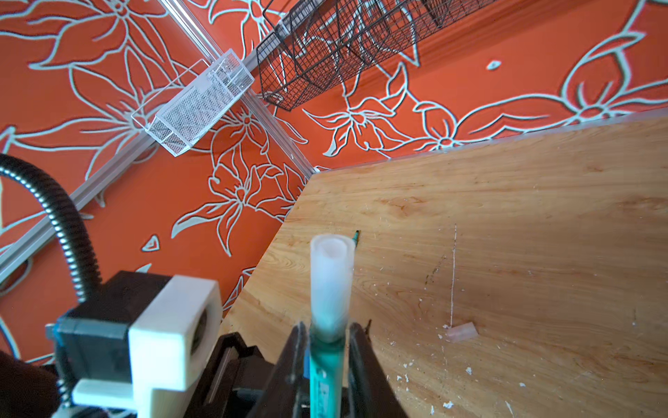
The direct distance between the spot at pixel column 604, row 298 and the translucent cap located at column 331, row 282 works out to 36 centimeters.
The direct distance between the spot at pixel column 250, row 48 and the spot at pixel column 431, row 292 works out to 69 centimeters.
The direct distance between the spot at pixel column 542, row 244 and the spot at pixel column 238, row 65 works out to 70 centimeters.
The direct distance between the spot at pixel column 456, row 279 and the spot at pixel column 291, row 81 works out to 57 centimeters.
